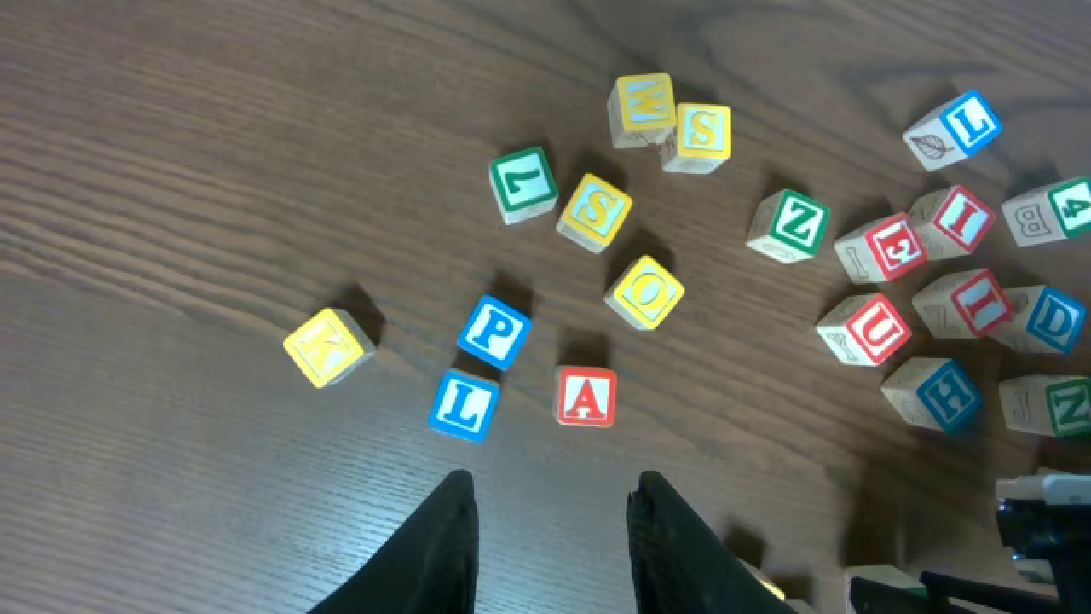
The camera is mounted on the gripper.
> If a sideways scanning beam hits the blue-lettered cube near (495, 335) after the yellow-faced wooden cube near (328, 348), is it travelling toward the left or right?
Right.
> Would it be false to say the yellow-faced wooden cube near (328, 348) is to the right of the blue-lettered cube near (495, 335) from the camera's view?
Yes.
